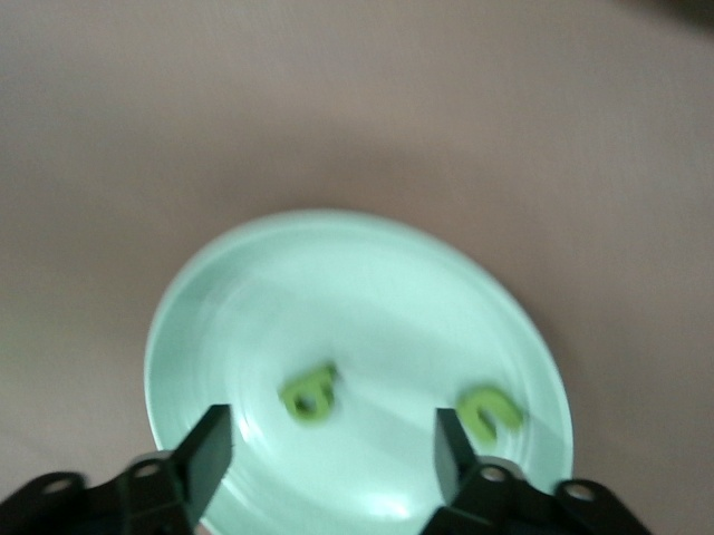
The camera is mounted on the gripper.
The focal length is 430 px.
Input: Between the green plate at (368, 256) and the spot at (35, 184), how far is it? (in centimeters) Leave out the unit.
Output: 19.2
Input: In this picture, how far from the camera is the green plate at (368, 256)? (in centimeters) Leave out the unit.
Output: 18.9
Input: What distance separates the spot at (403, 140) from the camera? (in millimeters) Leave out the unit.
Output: 182
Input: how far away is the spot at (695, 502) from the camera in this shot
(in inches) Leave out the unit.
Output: 7.4
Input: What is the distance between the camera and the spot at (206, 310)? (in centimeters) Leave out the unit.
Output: 21.1
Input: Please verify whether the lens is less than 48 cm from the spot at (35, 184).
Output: Yes
